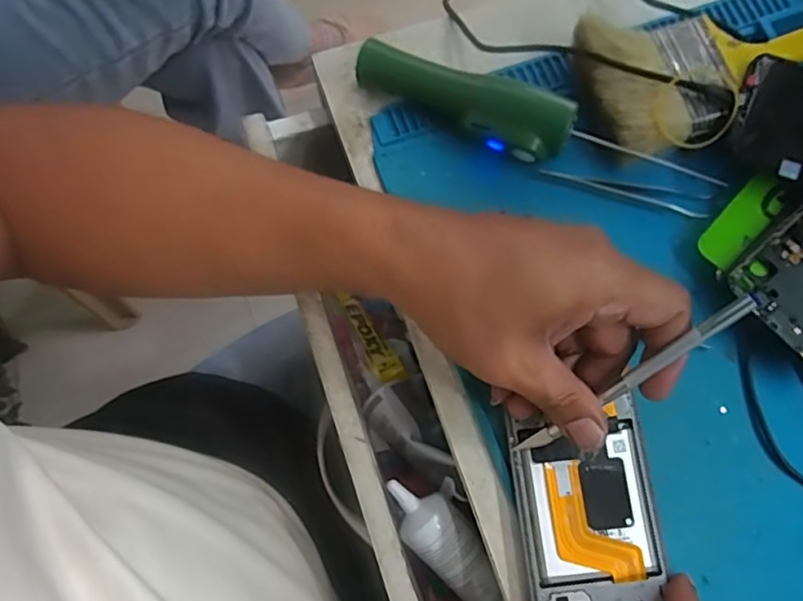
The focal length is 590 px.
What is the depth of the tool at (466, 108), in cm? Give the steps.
Edges: (356, 57), (569, 137)
Real size across the view ≈ 13.7 cm
Size in pixels = √((569 − 356)² + (137 − 57)²) = 228 px
Distance = focal length × real size ÷ size in pixels = 590 × 13.7 ÷ 228 = 35.5 cm
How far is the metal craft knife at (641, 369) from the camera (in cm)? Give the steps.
Edges: (523, 450), (755, 298)
Real size across the view ≈ 13.5 cm
Size in pixels = √((755 − 523)² + (450 − 298)²) = 277 px
Distance = focal length × real size ÷ size in pixels = 590 × 13.5 ÷ 277 = 28.8 cm
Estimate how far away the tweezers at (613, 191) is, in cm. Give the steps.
Edges: (539, 169), (709, 215)
Real size across the view ≈ 10.7 cm
Size in pixels = √((709 − 539)² + (215 − 169)²) = 176 px
Distance = focal length × real size ÷ size in pixels = 590 × 10.7 ÷ 176 = 35.9 cm
